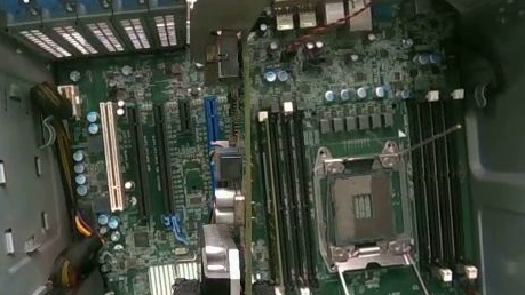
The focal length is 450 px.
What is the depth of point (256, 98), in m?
0.37
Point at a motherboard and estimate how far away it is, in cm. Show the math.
Pixel: (357, 149)
Endpoints: (94, 214), (466, 176)
Size in pixels = sqrt((466 - 94)^2 + (214 - 176)^2) = 374 px
Physical size: about 30.8 cm
Distance = focal length * physical size / size in pixels = 450 * 30.8 / 374 = 37.1 cm
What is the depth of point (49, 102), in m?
0.30
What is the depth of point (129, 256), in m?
0.37
